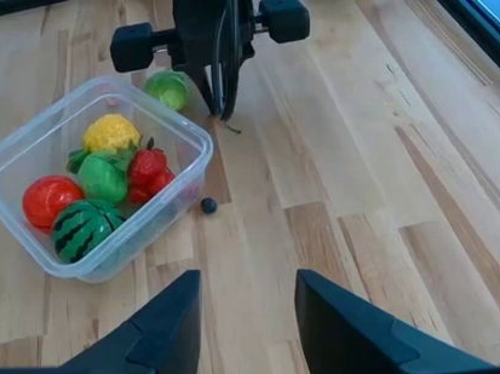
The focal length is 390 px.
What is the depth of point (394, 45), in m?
0.487
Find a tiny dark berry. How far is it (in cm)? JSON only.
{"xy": [208, 205], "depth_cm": 37.9}
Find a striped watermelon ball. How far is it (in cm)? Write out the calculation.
Location: (88, 226)
Opposite edges: (54, 249), (110, 202)
Size in the image = sqrt((110 - 54)^2 + (249 - 202)^2) = 73 px
Physical size ≈ 6.0 cm
Distance from the camera = focal length * physical size / size in the image = 390 * 6.0 / 73 = 32.1 cm
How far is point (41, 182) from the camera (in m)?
0.362
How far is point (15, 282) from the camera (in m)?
0.365
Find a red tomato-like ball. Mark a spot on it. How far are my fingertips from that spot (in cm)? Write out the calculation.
Where the fingertips would meet: pixel (253, 287), depth ≈ 10.9 cm
Red tomato-like ball: pixel (51, 199), depth ≈ 35.0 cm
Forward = object depth - fingertip depth = 35.0 - 10.9 = 24.1 cm
Right of the fingertips ≈ -15.7 cm
Down from the fingertips ≈ -3.8 cm
Total distance = sqrt(forward^2 + right^2 + down^2) = sqrt(24.1^2 + (-15.7)^2 + (-3.8)^2) = 29.0 cm
